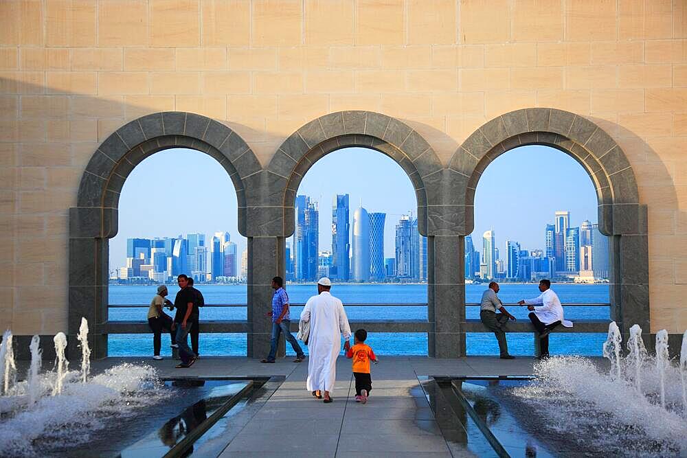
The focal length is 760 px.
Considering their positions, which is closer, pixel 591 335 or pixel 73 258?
pixel 73 258

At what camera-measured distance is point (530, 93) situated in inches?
634

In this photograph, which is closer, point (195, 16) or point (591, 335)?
point (195, 16)

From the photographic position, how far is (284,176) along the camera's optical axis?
16.0 m

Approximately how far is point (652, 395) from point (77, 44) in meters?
13.1

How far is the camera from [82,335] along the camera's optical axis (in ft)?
51.1

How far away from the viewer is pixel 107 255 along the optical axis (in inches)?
650

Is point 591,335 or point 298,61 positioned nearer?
point 298,61

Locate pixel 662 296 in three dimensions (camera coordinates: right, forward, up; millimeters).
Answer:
(6628, 15828, -1413)

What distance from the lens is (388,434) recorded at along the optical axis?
895cm

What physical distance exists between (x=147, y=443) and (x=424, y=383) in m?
5.62

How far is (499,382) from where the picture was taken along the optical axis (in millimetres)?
12688

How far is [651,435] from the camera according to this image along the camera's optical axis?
8.46 m

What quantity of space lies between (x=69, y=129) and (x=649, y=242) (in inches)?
491

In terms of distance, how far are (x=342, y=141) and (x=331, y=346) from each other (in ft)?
20.0

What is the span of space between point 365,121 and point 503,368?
5.72 metres

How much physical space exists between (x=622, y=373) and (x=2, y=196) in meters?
13.0

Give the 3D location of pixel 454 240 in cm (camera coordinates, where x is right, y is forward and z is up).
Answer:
(232, 1596, -24)

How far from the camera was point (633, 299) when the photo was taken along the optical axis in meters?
15.7

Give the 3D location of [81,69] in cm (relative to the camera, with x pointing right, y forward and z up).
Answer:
(-562, 1633, 343)

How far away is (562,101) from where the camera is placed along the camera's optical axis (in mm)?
16078
